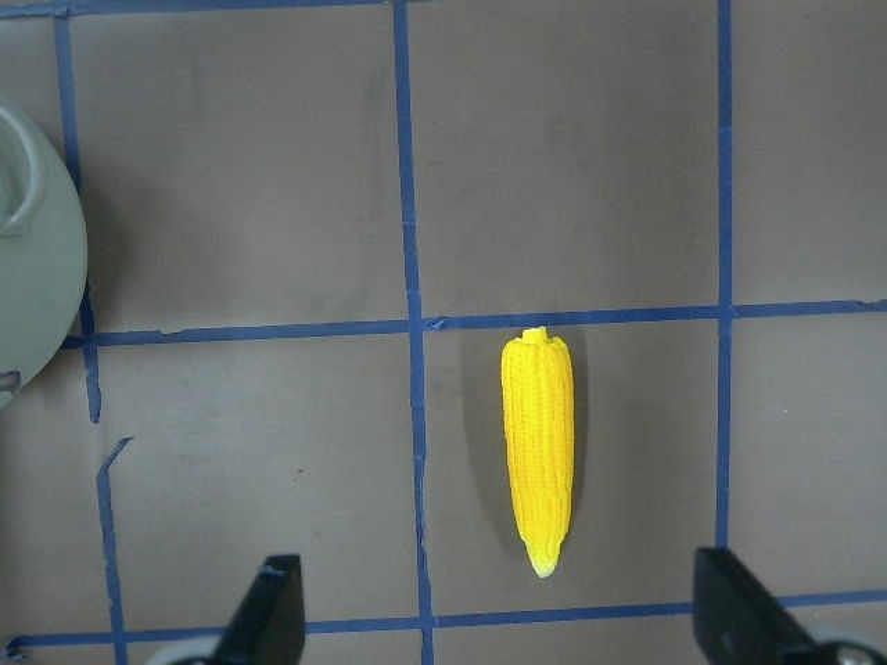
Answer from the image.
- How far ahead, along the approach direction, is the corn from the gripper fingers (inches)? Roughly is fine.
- 11 inches
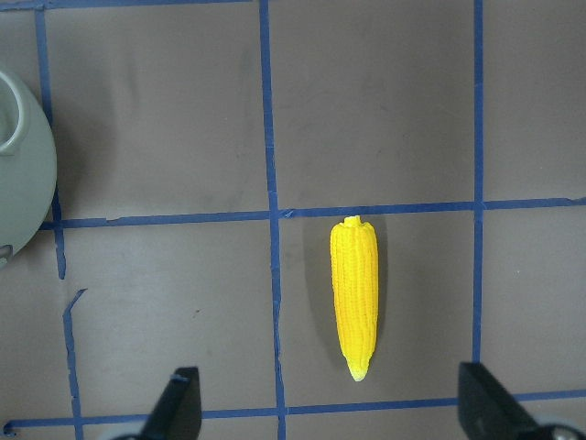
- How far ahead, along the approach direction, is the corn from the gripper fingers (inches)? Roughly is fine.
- 11 inches
